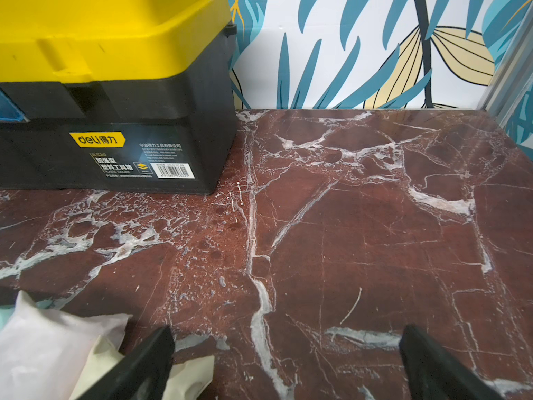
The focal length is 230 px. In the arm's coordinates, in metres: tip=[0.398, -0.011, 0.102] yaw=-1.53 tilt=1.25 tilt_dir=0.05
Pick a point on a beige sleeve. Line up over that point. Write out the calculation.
Beige sleeve: at (184, 376)
Going straight down, the gripper lands at: (290, 384)
Offset right in the picture ≈ -0.059 m
Offset up in the picture ≈ -0.003 m
Picture right, in the arm's axes = (cos(yaw), sin(yaw)) = (cos(-1.53), sin(-1.53)) = (0.041, -0.999)
Picture up, in the arm's axes = (-sin(yaw), cos(yaw)) = (0.999, 0.041)
Move = offset right × picture right + offset up × picture up = -0.059 × (0.041, -0.999) + (-0.003) × (0.999, 0.041) = (-0.005, 0.059) m
New position = tip + move = (0.398, -0.011) + (-0.005, 0.059) = (0.393, 0.048) m
Length of the move = √((-0.005)² + 0.059²) = 0.059 m
Lined up before the move (within 0.02 m)? 0.059 ≥ 0.02, so no
